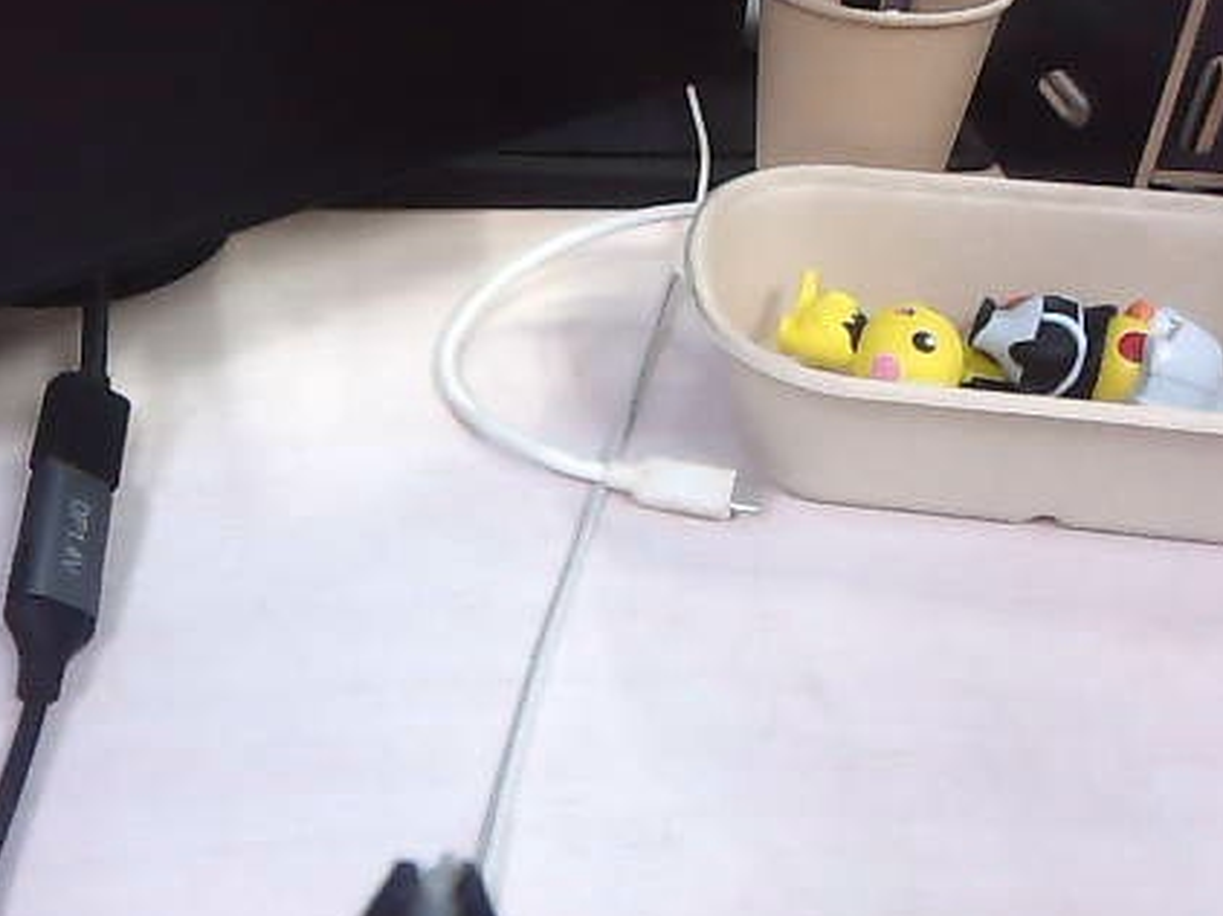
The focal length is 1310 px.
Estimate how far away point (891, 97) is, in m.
0.38
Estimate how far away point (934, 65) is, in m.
0.37
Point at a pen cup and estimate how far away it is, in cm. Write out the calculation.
Position in the image: (856, 85)
Edges: (762, 50), (985, 53)
Apparent span = √((985 − 762)² + (53 − 50)²) = 223 px
Physical span ≈ 6.3 cm
Distance from the camera = focal length × physical span ÷ apparent span = 1310 × 6.3 ÷ 223 = 37.0 cm
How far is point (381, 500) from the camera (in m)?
0.33
